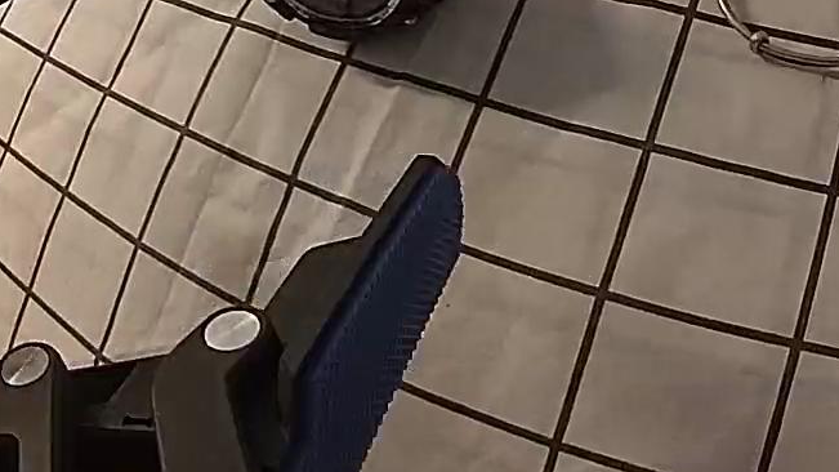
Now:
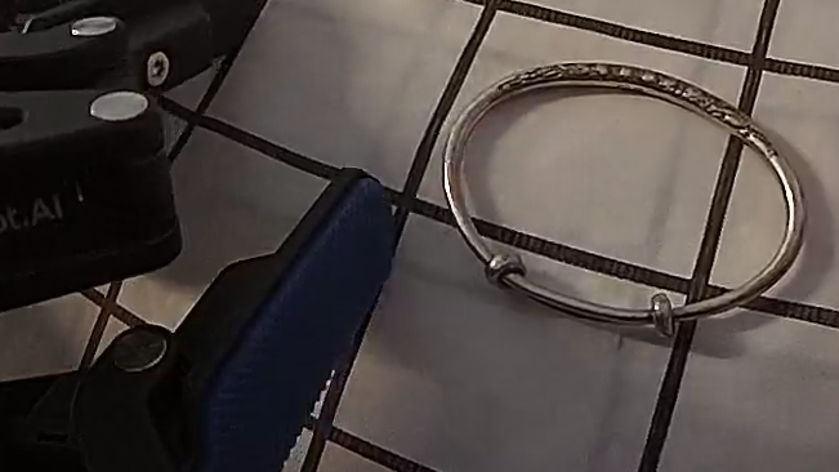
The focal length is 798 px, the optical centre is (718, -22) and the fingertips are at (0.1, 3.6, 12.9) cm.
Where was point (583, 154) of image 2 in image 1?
out of view
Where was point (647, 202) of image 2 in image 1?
[832, 3]
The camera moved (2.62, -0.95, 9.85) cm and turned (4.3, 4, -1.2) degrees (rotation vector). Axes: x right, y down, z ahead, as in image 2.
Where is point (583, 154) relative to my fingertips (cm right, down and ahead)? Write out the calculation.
Match in image 1: out of view, so can't triangulate
Depth ≈ 11.9 cm
Right of the camera = (x − centre x) × depth ÷ focal length = (583 − 718) × 11.9 ÷ 798 = -2.0 cm
Down from the camera = (y − centre y) × depth ÷ focal length = (154 − (-22)) × 11.9 ÷ 798 = 2.6 cm
Offset = (right, down, depth) − fingertips = (-2.0, 2.6, 11.9) − (0.1, 3.6, 12.9) = (-2.1, -1.0, -1.0) cm
Between the fingers? maybe
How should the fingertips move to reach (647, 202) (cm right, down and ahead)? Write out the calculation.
Match in image 1: (832, 3)
Lens distortion: small
With the camera's turn undone = (832, 3) rotated by (-4.3, -4, 1.2) degrees = (775, 65)
Parallax in y = 65 − 202 = -137 px
Pixels from centre = 65 − (-22) = 87 px
Depth = (focal length × move down − pixels from centre × move ahead) ÷ parallax = (798 × (-0.95) − 87 × 9.85) ÷ (-137) = (-758.1 − 856.95) ÷ (-137) = -1615.05 ÷ (-137) = 11.8 cm
Right of the camera = (x − centre x) × depth ÷ focal length = (647 − 718) × 11.8 ÷ 798 = -1.0 cm
Down from the camera = (y − centre y) × depth ÷ focal length = (202 − (-22)) × 11.8 ÷ 798 = 3.3 cm
Offset = (right, down, depth) − fingertips = (-1.0, 3.3, 11.8) − (0.1, 3.6, 12.9) = (-1.1, -0.3, -1.1) cm
Between the fingers? yes
